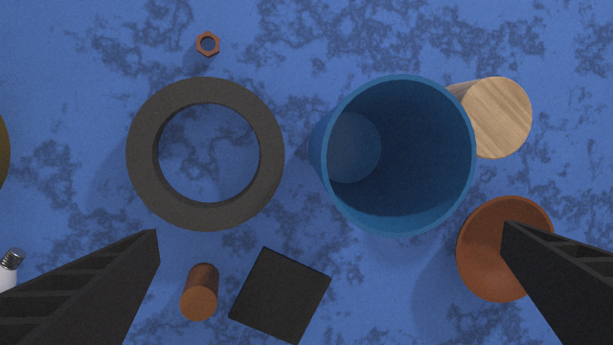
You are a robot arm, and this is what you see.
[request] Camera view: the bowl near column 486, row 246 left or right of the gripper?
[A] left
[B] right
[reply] B
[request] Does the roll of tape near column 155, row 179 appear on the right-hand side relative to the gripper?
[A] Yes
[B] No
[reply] B
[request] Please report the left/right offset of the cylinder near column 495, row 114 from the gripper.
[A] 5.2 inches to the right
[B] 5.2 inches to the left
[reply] A
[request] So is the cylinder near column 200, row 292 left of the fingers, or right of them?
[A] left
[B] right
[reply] A
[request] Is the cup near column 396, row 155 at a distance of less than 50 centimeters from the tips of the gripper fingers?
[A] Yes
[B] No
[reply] A
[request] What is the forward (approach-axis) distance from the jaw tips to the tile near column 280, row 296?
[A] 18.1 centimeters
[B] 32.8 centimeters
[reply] A
